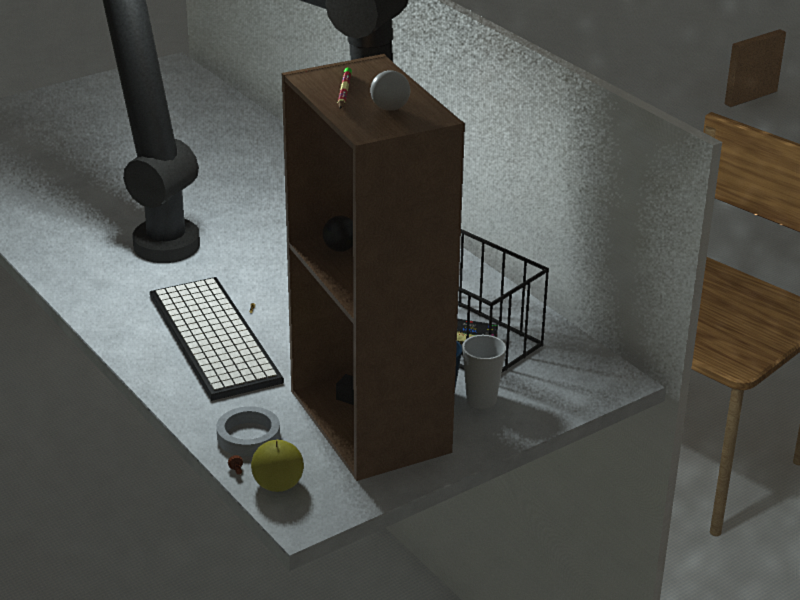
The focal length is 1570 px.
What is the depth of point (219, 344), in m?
2.756
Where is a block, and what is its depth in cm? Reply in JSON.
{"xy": [345, 389], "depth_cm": 261.4}
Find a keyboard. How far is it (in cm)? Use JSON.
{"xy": [215, 338], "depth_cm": 277.1}
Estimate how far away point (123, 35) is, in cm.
281.7
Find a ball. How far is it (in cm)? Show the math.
Position in the image: (390, 90)
Edge pixels: (390, 71), (390, 110)
Size in pixels = 110 - 71 = 39 px
Real size: about 5.5 cm
Depth = focal length * real size / size in pixels = 1570 * 5.5 / 39 = 221.4 cm
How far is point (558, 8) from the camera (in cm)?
661.1
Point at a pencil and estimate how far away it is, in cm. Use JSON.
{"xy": [344, 87], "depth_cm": 229.0}
